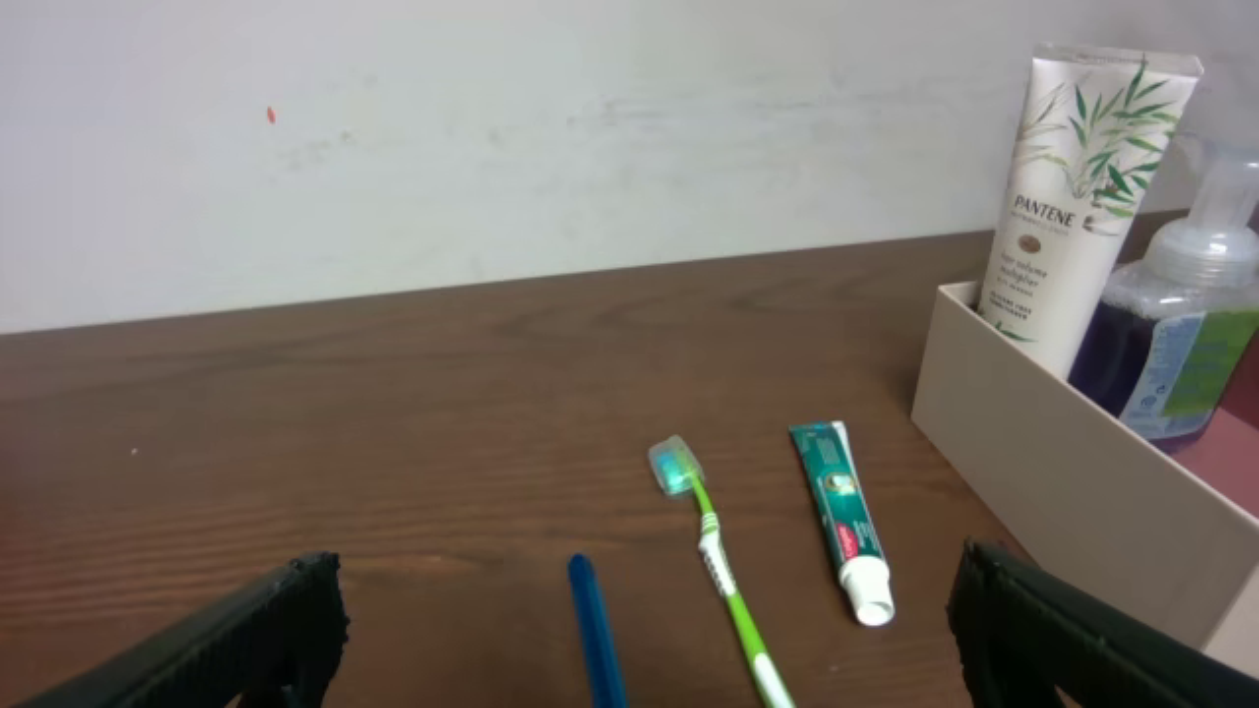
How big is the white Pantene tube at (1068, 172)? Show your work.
True span ≈ 13.0 cm
Edges: (999, 330), (1123, 50)
Span in pixels = √((1123 − 999)² + (330 − 50)²) = 306 px
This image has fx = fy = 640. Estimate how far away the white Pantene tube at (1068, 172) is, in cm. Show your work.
Distance from the camera = focal length × true span / span in pixels = 640 × 13.0 / 306 = 27.2 cm
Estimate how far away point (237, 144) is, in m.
0.536
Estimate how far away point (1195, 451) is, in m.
0.360
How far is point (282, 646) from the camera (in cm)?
8.0
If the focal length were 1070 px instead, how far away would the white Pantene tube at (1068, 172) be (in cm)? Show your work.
Distance from the camera = focal length × true span / span in pixels = 1070 × 13.0 / 306 = 45.5 cm
